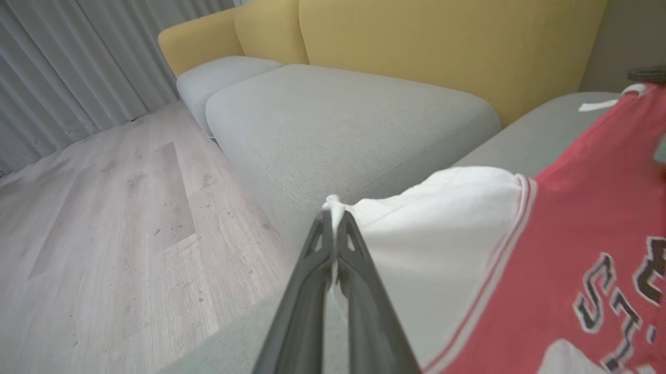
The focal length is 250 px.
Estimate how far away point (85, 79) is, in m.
2.377
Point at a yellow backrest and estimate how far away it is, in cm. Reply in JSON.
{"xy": [502, 50], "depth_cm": 57.3}
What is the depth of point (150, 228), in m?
1.085
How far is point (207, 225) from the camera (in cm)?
101.4
